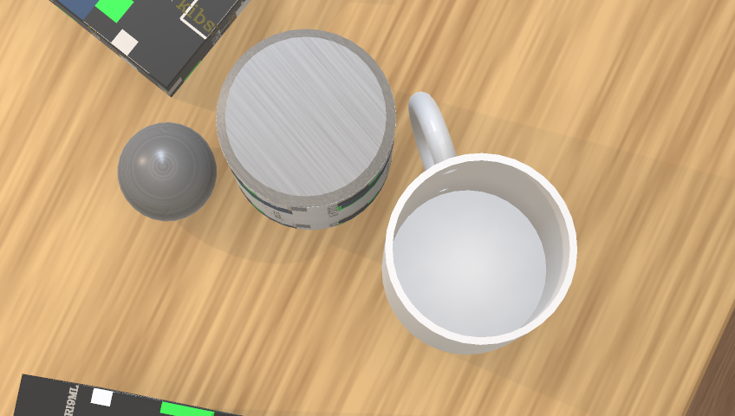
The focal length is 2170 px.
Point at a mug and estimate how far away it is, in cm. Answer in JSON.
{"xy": [474, 244], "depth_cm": 99.1}
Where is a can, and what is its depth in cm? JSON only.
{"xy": [307, 127], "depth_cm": 89.0}
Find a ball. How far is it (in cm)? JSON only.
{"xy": [166, 172], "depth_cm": 95.4}
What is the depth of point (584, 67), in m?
1.004
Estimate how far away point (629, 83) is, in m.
1.003
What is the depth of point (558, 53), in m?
1.005
